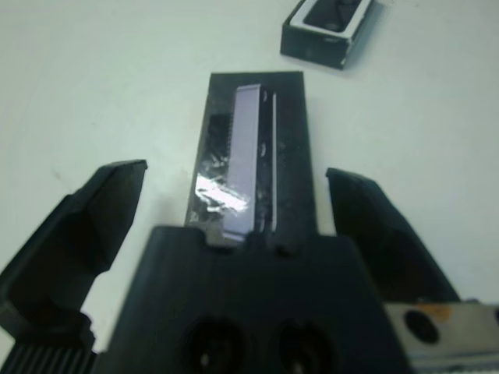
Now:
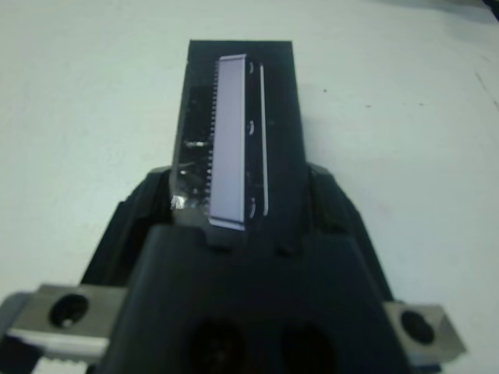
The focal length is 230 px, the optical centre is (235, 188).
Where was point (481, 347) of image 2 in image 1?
[481, 167]
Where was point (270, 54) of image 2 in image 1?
moved
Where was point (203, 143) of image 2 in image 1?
moved
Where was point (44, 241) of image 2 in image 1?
[184, 40]
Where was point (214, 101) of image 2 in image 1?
moved
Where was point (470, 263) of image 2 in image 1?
[492, 122]
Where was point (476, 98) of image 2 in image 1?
out of view
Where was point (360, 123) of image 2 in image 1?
[439, 29]
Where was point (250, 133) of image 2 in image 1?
moved
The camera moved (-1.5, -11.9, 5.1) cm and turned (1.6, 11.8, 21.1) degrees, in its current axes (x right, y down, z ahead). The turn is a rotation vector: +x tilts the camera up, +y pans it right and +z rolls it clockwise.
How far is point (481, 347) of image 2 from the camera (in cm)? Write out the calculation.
Same point in image 1: (481, 167)
Lens distortion: too large to triangulate
Depth ≈ 9.3 cm
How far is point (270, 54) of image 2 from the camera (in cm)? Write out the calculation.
Same point in image 1: it moved, so can't triangulate
Depth ≈ 11.5 cm
